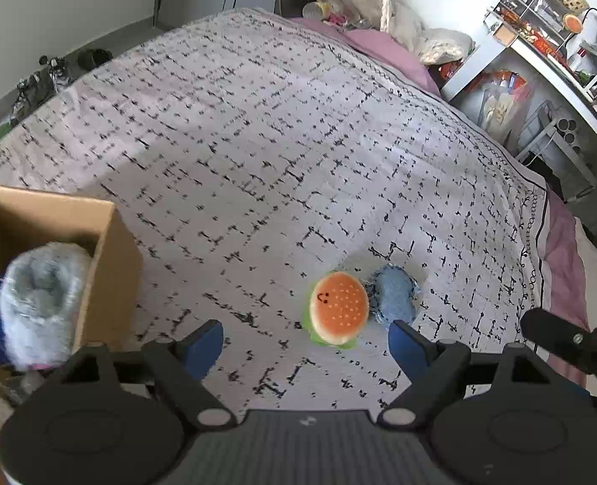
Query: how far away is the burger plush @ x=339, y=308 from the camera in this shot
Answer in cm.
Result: 23.8 cm
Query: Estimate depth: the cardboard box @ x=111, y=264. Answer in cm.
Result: 17.5 cm
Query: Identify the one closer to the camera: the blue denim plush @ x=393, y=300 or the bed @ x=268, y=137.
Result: The blue denim plush
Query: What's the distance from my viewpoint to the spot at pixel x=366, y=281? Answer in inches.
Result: 11.4 in
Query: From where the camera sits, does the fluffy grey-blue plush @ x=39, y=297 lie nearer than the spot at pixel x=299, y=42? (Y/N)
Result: Y
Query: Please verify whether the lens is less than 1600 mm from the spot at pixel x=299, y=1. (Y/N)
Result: Y
